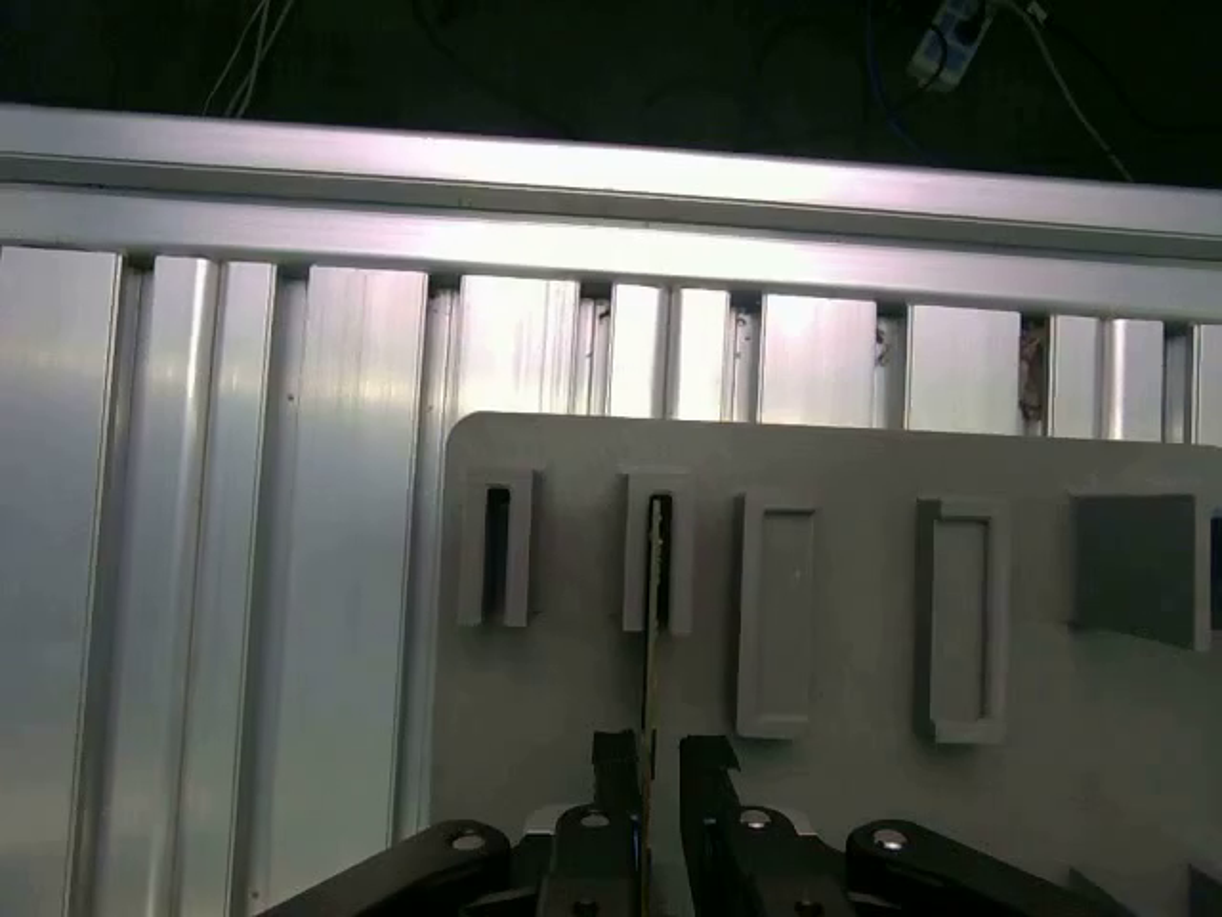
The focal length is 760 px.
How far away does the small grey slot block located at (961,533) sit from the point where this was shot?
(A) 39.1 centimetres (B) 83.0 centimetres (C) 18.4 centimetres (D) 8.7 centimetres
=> (C)
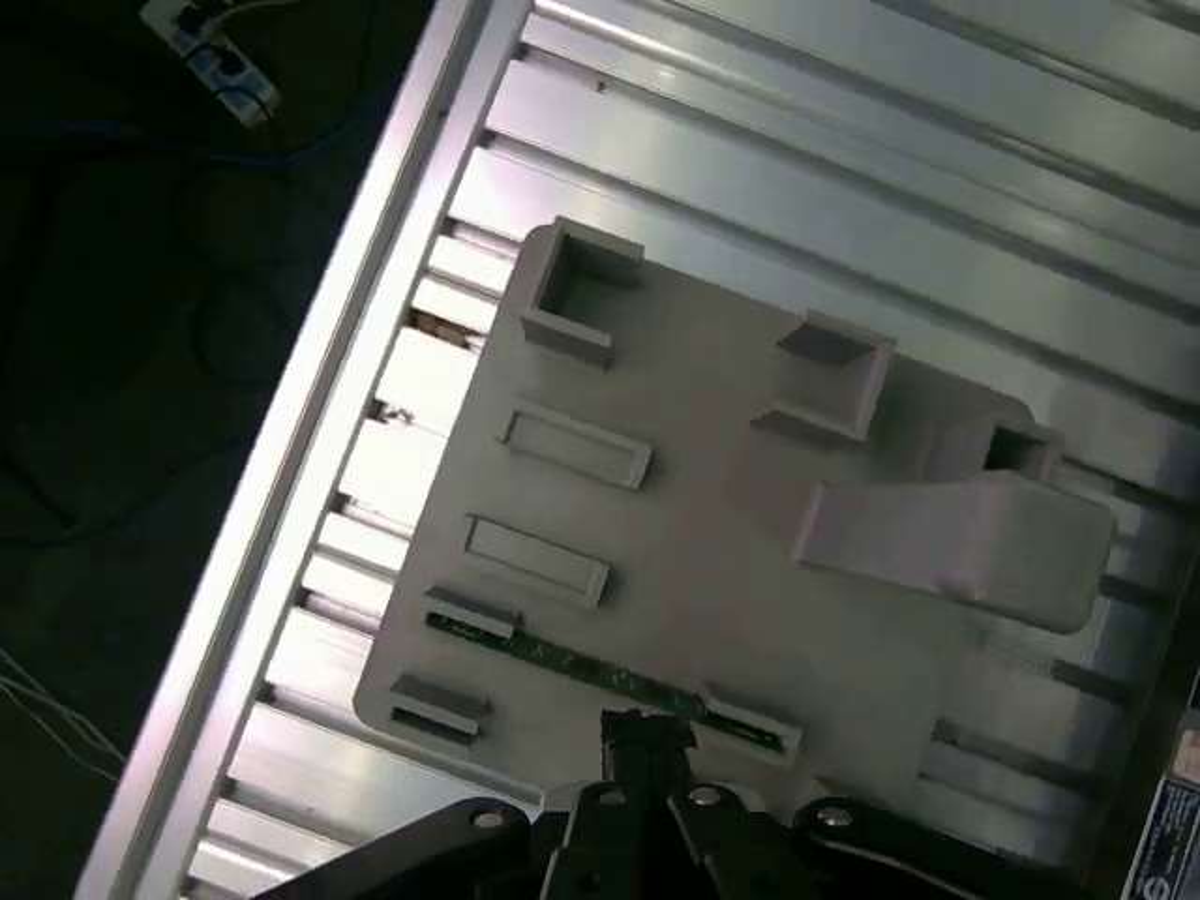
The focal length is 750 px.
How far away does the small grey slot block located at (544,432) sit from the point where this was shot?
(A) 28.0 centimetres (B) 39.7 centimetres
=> (A)
